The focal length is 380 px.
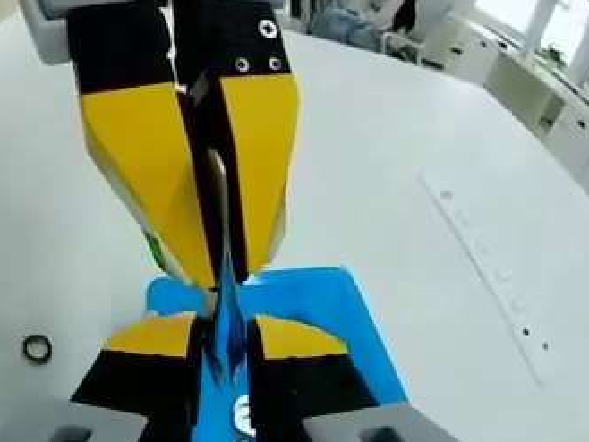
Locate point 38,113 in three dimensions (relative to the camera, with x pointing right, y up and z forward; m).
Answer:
(-0.250, 0.097, 0.298)

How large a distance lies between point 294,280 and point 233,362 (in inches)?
4.59

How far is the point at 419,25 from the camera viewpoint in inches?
81.40

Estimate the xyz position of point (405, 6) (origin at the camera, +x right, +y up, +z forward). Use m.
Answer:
(0.706, 1.209, 1.905)

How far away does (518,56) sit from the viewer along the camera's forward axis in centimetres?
255.4

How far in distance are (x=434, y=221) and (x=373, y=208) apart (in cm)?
8.2

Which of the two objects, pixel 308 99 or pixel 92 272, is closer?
pixel 92 272

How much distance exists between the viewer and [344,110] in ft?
1.73

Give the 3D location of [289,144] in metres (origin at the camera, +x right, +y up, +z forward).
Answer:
(-0.001, 0.018, 0.089)

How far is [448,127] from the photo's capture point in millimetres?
632

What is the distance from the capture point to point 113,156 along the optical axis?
0.07 metres

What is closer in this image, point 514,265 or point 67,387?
point 67,387

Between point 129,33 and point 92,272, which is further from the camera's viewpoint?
point 92,272

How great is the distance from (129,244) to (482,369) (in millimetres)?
304

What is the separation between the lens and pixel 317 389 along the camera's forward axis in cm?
7.6

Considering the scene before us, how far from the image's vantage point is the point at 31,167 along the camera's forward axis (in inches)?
10.03

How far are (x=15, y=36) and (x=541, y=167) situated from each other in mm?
1007

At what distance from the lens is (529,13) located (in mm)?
4052

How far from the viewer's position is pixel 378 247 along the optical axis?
345 mm

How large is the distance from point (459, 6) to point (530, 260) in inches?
165.54

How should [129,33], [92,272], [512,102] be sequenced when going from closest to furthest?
[129,33] → [92,272] → [512,102]

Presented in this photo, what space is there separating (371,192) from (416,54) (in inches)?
81.46

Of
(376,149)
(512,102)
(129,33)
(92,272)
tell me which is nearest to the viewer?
(129,33)
